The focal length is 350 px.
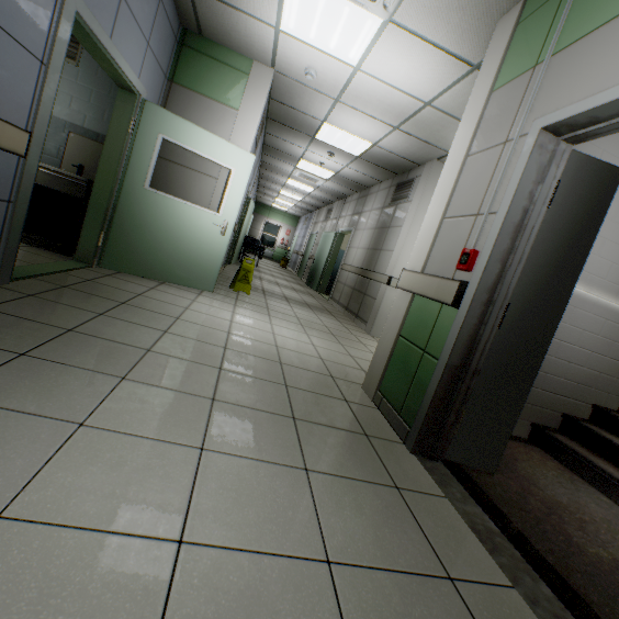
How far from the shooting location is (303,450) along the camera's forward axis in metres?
1.87

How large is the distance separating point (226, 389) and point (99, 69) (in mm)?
4804

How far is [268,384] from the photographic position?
2.58 meters

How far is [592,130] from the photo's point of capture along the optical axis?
1781mm

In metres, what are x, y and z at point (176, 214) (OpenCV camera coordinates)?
(-1.72, -1.23, 4.57)

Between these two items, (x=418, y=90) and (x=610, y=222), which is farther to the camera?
(x=418, y=90)

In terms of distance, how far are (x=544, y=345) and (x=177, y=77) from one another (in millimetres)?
5366

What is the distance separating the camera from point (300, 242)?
19280 millimetres

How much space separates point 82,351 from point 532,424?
3.81 meters

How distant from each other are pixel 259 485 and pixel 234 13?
482cm

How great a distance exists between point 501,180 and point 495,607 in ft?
7.15

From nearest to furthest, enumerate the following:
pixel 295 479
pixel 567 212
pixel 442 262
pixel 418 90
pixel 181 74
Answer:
1. pixel 295 479
2. pixel 567 212
3. pixel 442 262
4. pixel 418 90
5. pixel 181 74

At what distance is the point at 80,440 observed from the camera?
4.61ft

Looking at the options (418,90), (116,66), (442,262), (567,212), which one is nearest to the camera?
(567,212)

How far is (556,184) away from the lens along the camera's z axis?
204 centimetres

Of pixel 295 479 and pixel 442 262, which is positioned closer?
pixel 295 479

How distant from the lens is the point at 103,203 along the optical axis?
417cm

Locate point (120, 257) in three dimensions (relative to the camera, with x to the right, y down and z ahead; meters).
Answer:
(-2.33, -0.64, 4.38)

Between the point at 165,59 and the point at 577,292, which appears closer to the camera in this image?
the point at 577,292

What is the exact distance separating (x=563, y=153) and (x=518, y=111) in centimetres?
48

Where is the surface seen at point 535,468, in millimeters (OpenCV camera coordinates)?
(1762, 1236, 2719)

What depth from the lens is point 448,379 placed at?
219 cm

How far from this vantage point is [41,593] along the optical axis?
0.87m
